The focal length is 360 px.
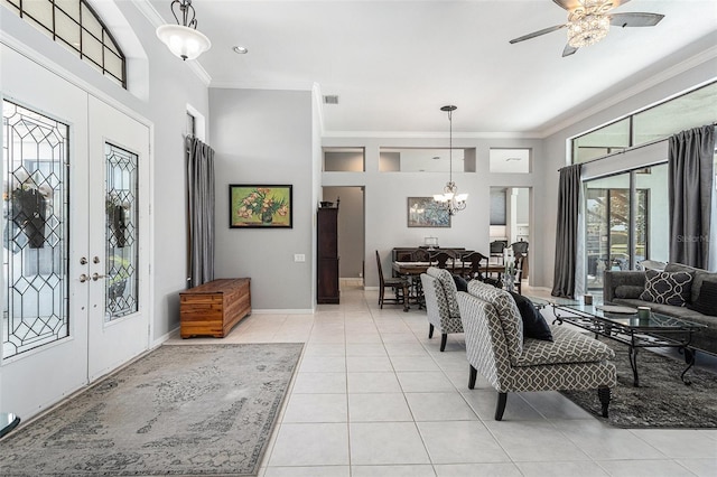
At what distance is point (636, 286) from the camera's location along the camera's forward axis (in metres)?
4.69

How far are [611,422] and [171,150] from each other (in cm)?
498

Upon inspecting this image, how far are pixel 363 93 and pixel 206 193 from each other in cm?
296

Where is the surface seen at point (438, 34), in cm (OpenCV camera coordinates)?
(93, -237, 417)

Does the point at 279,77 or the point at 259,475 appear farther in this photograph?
the point at 279,77

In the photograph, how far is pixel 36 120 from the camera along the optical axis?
2500 mm

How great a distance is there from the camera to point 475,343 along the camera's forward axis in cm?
276

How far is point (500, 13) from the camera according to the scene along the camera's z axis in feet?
12.4

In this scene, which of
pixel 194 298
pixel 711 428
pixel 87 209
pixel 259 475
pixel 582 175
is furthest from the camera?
pixel 582 175

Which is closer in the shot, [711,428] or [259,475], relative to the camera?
[259,475]

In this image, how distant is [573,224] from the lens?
7.02 meters

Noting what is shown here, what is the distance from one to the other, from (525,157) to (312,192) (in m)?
7.12

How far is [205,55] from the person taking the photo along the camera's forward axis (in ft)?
15.5

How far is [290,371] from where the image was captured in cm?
333

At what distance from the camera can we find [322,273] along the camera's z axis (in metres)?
6.62

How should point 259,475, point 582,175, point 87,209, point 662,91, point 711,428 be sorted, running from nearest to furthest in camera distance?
point 259,475 → point 711,428 → point 87,209 → point 662,91 → point 582,175

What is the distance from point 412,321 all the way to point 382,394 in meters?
2.59

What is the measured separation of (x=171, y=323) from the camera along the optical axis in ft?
14.7

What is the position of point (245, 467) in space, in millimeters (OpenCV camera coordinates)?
(-603, 1228, 1925)

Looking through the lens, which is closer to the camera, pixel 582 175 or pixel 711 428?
pixel 711 428

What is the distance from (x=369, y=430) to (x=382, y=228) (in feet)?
20.6

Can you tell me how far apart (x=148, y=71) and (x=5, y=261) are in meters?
2.50

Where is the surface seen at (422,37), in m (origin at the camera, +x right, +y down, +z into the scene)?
(0.76, -2.38, 4.24)
